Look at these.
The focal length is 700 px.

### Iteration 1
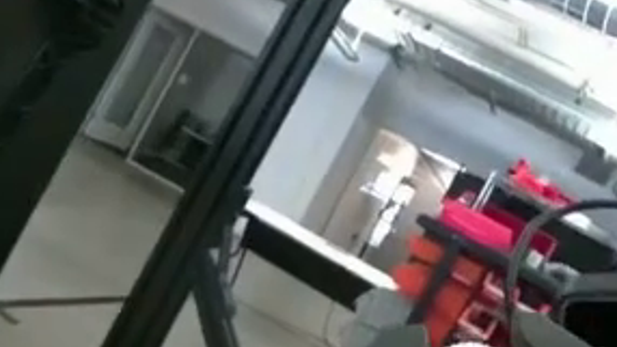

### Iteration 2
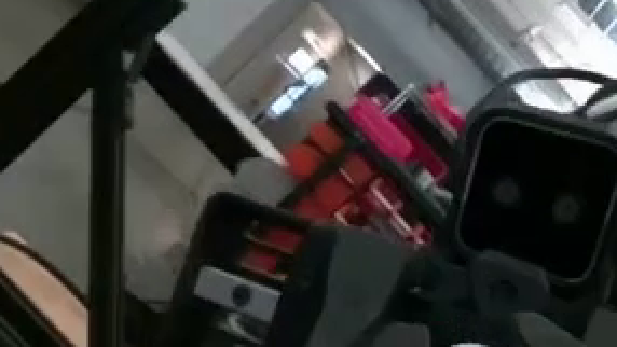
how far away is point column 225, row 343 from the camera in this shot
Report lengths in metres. 0.21 m
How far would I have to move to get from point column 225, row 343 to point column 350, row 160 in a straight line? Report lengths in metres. 2.27 m
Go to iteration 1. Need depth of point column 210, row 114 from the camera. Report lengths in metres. 5.03 m
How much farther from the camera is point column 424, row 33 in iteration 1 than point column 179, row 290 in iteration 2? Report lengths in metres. 4.48 m
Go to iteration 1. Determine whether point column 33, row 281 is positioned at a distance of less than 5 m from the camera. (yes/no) Yes
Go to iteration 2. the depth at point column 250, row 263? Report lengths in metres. 0.22 m
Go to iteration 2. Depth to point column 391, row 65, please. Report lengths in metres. 4.65 m
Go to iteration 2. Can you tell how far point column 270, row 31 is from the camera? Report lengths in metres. 4.78 m
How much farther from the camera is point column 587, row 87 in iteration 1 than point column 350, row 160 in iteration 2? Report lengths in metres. 1.91 m
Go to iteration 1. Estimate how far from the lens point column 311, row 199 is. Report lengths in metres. 4.88 m
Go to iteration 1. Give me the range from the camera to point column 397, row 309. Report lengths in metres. 2.54 m
